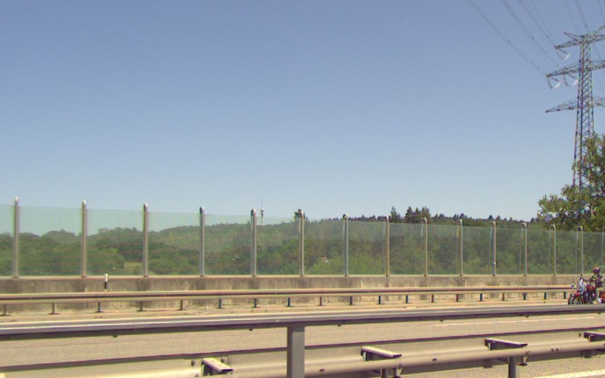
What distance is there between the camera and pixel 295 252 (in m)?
26.0

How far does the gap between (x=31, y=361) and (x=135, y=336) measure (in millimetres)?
3402

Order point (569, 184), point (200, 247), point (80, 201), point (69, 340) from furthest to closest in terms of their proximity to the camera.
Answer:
point (569, 184)
point (200, 247)
point (80, 201)
point (69, 340)

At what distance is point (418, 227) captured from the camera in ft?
92.3

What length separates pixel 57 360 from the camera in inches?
402

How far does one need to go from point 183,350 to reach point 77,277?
40.8ft

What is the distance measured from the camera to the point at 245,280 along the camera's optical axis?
962 inches

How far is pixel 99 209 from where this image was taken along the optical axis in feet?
75.2

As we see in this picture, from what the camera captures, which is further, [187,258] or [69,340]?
[187,258]

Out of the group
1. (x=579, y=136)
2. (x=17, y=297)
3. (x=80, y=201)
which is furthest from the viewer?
(x=579, y=136)

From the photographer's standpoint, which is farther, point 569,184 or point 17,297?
point 569,184

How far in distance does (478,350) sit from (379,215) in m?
22.4

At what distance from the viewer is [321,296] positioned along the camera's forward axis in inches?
1011

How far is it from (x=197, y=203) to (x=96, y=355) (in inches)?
540

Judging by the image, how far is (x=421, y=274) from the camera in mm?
27697

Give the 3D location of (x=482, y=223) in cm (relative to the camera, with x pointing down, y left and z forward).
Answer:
(156, -867, 2983)

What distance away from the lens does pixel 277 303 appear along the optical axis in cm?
2358

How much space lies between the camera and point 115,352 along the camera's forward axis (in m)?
11.0

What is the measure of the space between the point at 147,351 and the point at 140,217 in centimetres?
1275

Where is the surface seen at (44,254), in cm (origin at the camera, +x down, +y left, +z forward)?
(212, 843, 2203)

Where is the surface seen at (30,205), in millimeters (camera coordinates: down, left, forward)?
(576, 8797, 22025)

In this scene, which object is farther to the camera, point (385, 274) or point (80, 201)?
point (385, 274)

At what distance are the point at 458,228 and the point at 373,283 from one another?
19.5 feet
